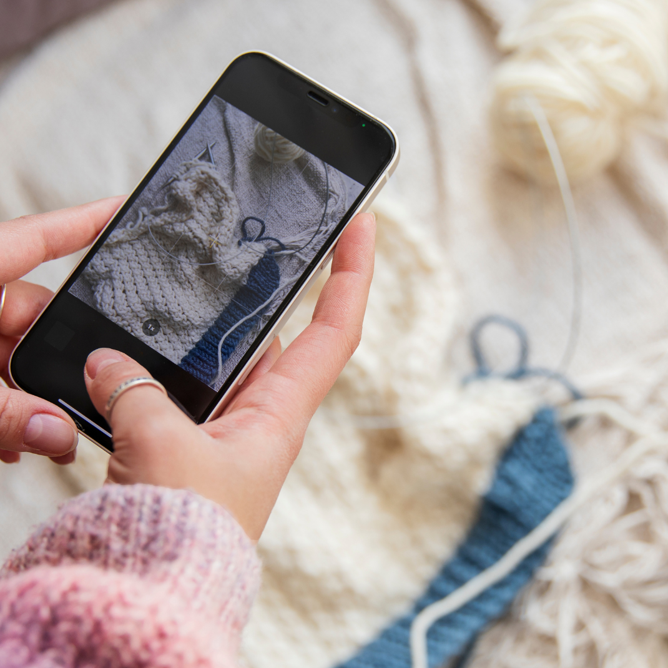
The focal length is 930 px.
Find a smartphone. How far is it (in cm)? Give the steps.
Position in the image: (213, 243)
Edges: (62, 407), (345, 100)
Size in the image = √((345 − 62)² + (407 − 100)²) = 418 px
Actual size ≈ 14.0 cm
Distance from the camera = focal length × actual size ÷ size in the image = 930 × 14.0 ÷ 418 = 31.1 cm
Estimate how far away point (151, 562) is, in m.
0.220
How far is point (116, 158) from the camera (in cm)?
44.5
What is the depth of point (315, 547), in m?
0.384
